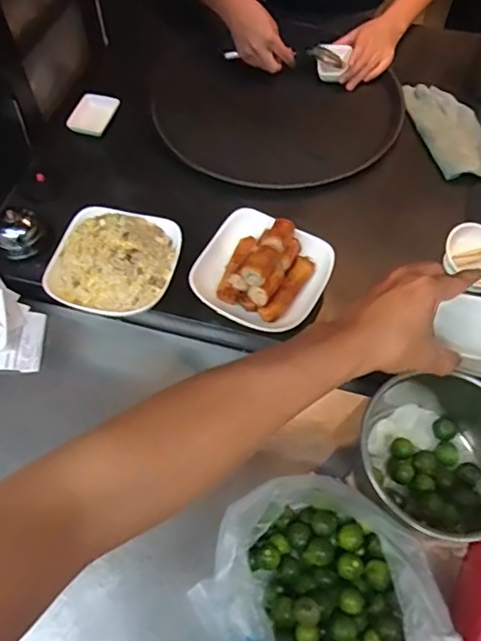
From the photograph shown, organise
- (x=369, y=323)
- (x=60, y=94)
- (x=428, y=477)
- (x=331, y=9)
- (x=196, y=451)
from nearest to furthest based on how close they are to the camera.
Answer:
(x=196, y=451)
(x=369, y=323)
(x=428, y=477)
(x=60, y=94)
(x=331, y=9)

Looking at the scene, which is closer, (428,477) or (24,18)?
(428,477)

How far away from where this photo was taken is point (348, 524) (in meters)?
0.547

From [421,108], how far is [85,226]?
0.558m

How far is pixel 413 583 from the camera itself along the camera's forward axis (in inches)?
18.67

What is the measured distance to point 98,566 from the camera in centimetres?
54.7

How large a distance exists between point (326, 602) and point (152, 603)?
0.565ft

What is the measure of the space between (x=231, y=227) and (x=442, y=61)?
0.533 metres

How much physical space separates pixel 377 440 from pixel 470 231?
28.3 cm

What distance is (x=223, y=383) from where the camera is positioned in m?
0.378

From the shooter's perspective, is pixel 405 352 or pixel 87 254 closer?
pixel 405 352

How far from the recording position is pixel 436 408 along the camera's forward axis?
62.4 centimetres

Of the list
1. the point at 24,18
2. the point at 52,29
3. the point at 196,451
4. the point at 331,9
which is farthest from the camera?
the point at 331,9

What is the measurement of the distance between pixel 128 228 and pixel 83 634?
0.435 metres

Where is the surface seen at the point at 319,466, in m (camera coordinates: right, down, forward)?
(0.091, 0.166, 0.621)

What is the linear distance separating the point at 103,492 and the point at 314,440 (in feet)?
1.116

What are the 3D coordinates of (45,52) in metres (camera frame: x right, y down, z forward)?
(-0.294, -0.404, 0.766)

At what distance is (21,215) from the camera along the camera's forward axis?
694 millimetres

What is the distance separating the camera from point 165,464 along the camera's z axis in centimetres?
35.3

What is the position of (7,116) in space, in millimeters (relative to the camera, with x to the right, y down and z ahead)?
(-321, -281, 706)

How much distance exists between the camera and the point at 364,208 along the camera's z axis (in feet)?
2.583

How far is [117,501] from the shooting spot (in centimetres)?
33.6

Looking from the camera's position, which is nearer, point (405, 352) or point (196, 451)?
point (196, 451)
